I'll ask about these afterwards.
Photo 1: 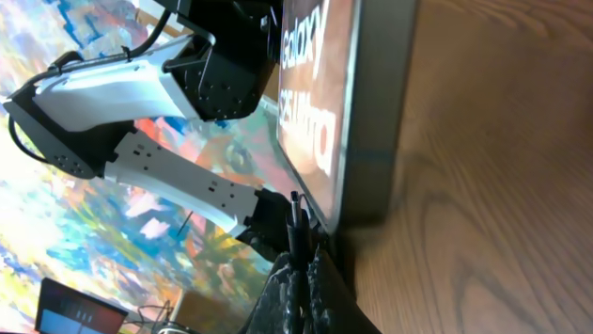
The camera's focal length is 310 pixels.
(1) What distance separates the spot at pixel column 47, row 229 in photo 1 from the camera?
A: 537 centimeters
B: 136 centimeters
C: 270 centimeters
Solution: B
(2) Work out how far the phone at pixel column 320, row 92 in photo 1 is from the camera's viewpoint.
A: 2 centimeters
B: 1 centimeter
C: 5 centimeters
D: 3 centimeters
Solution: C
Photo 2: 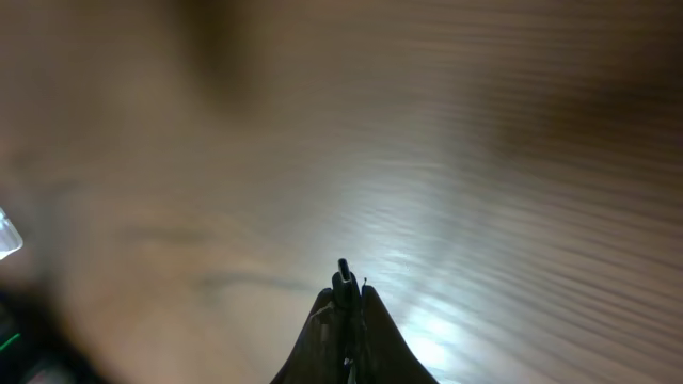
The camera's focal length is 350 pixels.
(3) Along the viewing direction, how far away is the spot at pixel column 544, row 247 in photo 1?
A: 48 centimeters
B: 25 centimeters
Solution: B
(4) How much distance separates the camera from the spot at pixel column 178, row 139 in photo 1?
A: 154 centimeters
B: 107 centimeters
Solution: B
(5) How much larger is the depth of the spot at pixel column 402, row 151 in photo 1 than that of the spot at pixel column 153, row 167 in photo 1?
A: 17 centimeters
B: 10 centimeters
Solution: B
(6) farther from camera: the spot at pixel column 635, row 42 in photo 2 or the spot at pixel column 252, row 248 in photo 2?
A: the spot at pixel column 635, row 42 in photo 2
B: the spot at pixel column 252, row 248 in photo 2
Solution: B
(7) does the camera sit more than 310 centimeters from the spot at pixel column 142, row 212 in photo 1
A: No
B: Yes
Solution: A
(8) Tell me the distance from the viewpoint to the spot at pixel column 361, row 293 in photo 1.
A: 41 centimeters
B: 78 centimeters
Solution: A
